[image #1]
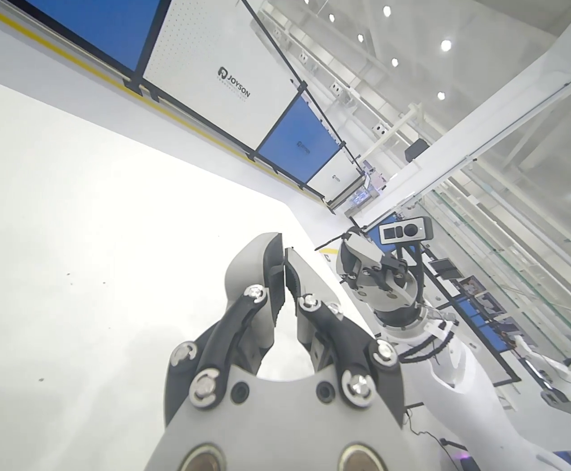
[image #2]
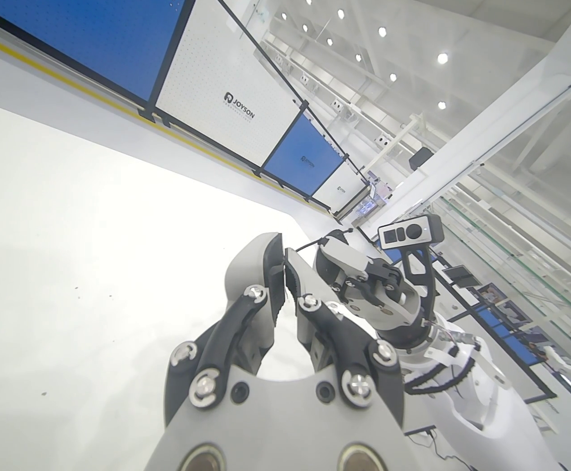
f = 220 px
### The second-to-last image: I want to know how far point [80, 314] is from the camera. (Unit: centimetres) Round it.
about 18 cm

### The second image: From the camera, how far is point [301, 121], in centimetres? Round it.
about 239 cm

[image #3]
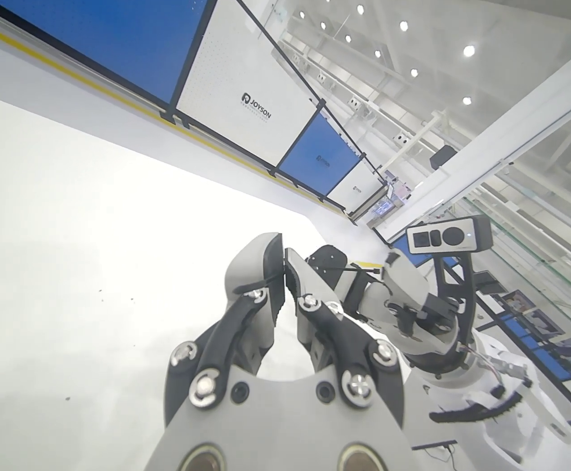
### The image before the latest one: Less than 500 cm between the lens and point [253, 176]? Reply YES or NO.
YES

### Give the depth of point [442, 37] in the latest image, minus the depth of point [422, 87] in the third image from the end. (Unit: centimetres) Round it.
-79 cm

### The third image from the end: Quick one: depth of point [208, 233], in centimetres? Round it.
about 39 cm

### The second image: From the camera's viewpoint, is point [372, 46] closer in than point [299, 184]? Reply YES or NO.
NO

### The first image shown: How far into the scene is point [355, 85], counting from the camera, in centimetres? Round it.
about 457 cm

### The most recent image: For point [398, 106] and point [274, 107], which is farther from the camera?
point [398, 106]

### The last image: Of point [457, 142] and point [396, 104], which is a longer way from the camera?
point [396, 104]

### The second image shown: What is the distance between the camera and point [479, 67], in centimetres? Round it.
about 276 cm

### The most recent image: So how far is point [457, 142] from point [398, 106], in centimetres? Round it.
about 139 cm

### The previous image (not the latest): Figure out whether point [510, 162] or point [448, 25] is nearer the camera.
point [448, 25]

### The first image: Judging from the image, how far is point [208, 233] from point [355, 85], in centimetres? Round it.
about 552 cm

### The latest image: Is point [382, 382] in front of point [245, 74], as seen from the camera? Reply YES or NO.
YES

